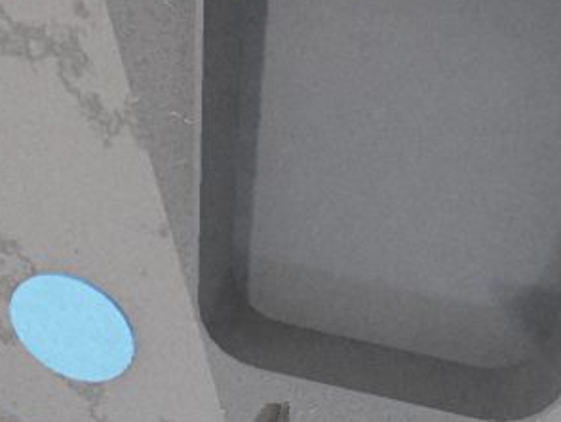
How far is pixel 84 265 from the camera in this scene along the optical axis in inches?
15.35

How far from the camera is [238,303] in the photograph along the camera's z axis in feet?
1.13

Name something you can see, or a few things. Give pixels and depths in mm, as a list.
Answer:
- bin (430, 139): 273 mm
- coaster (73, 326): 411 mm

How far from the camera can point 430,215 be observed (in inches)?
11.37

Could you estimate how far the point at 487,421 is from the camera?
10.67 inches

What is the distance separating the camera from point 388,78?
0.27m

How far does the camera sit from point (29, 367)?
0.45 meters

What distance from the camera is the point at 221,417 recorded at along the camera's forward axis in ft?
1.35

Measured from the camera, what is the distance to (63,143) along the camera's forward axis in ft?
1.17
